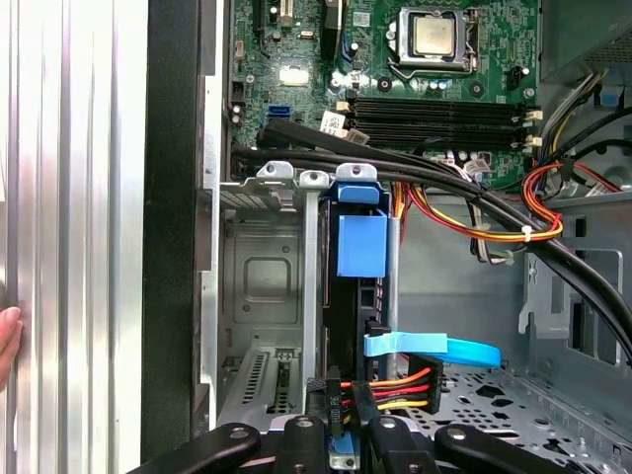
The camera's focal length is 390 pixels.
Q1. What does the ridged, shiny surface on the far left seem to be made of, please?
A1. It seems to be made of metal.

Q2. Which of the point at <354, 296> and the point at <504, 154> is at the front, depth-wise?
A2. The point at <354, 296>

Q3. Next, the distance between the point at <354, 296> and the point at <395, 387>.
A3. 4.2 cm

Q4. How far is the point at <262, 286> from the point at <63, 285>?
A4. 16.0 cm

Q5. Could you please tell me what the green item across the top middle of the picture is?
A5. A circuit board (motherboard)

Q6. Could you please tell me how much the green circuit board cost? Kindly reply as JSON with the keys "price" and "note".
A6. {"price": null, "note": "The price cannot be determined from the photo."}

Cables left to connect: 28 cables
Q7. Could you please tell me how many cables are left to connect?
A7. 28 cables

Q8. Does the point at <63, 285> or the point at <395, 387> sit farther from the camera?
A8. The point at <63, 285>

